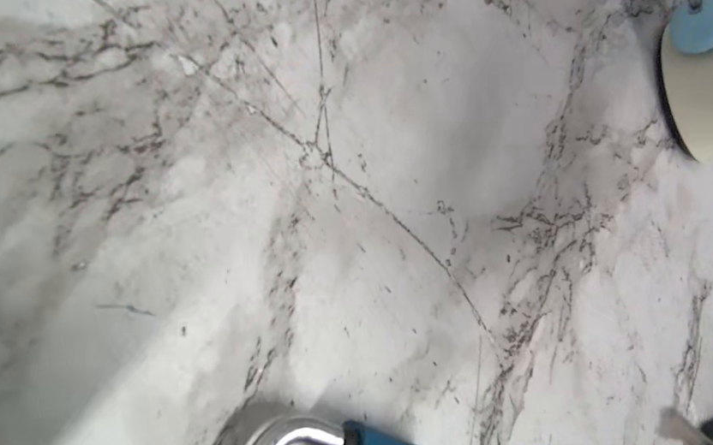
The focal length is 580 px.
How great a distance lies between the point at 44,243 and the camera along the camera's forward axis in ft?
0.370

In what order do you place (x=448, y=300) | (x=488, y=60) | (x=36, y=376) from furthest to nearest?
(x=488, y=60) → (x=448, y=300) → (x=36, y=376)

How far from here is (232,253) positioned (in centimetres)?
14.1

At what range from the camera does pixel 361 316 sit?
0.167 metres

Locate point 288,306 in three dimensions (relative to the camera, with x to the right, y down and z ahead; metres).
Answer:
(-0.018, 0.021, 0.151)

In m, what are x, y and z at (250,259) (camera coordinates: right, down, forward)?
(-0.027, 0.009, 0.144)

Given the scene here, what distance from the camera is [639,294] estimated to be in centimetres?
28.9

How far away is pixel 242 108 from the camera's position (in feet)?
0.482

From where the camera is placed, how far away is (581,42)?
10.96 inches

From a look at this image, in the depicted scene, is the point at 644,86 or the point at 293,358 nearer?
the point at 293,358

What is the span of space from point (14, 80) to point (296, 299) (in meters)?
0.080

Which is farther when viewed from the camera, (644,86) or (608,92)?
(644,86)

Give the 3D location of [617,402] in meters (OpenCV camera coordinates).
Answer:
(0.115, 0.074, 0.262)

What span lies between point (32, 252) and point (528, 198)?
18.0 cm

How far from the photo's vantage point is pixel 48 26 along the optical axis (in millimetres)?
117

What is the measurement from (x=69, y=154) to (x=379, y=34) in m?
0.104

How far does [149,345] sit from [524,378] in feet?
0.470

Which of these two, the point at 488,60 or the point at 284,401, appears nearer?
the point at 284,401

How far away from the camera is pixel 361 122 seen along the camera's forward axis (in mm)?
175

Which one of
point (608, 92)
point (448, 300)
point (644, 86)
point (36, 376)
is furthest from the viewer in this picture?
point (644, 86)

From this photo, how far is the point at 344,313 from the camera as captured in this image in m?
0.163

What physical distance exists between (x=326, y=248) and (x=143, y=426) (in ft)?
0.207

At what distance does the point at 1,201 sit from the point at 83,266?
19 mm
